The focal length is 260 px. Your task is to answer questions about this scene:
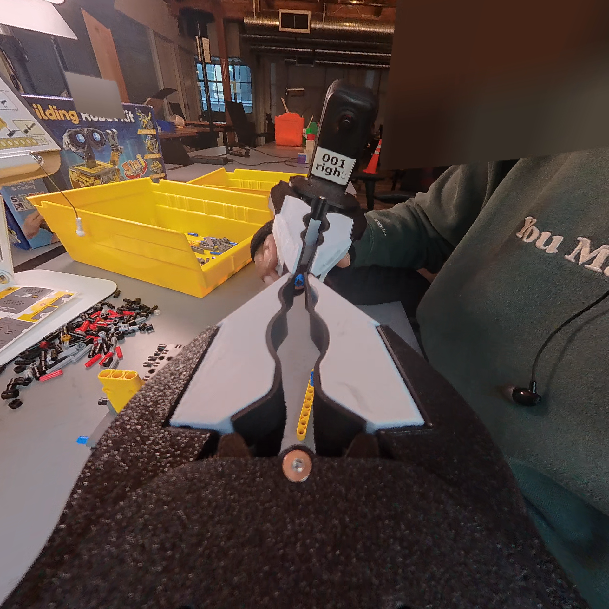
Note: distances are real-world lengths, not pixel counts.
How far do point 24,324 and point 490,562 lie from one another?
428 millimetres

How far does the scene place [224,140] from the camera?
4518 millimetres

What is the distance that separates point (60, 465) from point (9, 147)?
33.0 cm

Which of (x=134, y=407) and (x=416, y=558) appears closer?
(x=416, y=558)

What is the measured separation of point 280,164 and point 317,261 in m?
1.128

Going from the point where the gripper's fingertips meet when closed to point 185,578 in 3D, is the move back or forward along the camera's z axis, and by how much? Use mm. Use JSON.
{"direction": "back", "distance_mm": 114}

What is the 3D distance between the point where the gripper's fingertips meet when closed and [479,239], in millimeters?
209

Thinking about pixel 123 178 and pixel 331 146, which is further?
pixel 123 178

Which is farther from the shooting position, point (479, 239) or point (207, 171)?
point (207, 171)

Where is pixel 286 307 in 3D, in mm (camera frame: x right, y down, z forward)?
(-8, 1, 116)

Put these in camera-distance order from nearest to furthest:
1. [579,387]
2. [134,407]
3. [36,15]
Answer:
1. [134,407]
2. [579,387]
3. [36,15]

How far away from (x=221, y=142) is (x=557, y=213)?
5672 mm

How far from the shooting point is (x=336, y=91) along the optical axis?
20.5 cm

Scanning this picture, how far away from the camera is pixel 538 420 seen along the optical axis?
0.162 meters

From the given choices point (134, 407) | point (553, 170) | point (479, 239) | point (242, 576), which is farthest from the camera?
point (479, 239)

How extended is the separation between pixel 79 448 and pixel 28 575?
0.685ft

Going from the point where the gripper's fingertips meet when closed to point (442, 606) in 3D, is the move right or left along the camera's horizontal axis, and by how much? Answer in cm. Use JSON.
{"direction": "right", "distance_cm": 2.0}

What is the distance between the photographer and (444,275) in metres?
0.289

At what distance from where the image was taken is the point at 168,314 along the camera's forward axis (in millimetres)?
333

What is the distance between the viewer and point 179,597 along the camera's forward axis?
37 mm

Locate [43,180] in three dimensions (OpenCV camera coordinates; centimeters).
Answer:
(-45.0, -21.4, 44.1)

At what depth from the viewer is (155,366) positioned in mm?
234

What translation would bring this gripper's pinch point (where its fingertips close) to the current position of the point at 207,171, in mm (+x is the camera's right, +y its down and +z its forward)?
(-333, -446, 729)

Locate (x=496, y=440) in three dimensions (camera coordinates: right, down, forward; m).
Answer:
(0.138, 0.097, 0.184)

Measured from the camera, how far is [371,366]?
3.15 inches

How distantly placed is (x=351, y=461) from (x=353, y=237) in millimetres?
177

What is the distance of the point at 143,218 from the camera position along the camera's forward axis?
0.530 metres
